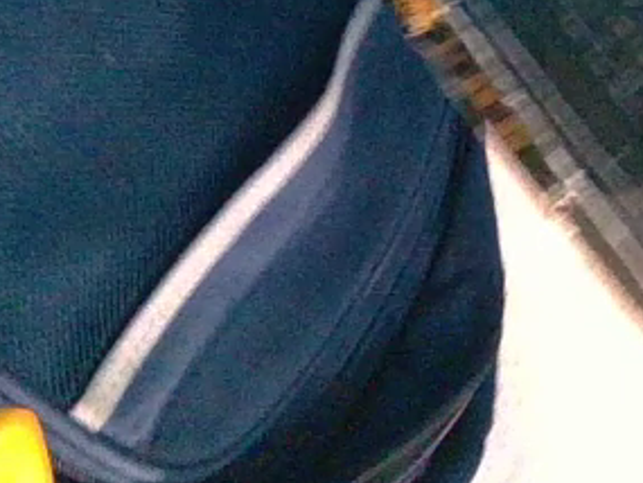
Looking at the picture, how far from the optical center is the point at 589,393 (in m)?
0.507

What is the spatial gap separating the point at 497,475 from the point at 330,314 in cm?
19.0

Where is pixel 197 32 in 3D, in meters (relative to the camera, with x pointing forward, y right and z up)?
(0.265, -0.037, 0.063)

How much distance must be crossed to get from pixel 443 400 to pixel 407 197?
2.89 inches

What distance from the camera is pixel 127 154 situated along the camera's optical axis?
245 millimetres

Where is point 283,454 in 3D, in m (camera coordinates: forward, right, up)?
(0.281, -0.011, -0.065)

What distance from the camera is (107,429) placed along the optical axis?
0.756 ft

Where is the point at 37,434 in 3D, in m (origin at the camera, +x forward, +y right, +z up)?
(0.100, -0.030, -0.020)

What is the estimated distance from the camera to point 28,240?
0.223 metres

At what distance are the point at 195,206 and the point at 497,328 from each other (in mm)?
143

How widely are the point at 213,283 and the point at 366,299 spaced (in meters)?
0.066

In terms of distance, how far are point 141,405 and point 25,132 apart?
76mm

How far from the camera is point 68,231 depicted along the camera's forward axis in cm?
23.1

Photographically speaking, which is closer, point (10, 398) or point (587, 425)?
point (10, 398)

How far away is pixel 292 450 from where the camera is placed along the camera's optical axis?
28.4 cm

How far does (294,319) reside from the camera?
0.925ft

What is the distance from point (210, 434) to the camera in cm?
25.9

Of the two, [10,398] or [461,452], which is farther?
[461,452]

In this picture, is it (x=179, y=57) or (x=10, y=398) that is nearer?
(x=10, y=398)

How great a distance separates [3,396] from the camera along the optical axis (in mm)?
212

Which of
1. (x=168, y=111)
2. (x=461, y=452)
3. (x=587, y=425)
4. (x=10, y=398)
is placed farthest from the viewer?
(x=587, y=425)

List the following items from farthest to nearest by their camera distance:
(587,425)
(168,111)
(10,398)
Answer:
(587,425) → (168,111) → (10,398)

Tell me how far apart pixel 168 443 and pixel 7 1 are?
0.123 m
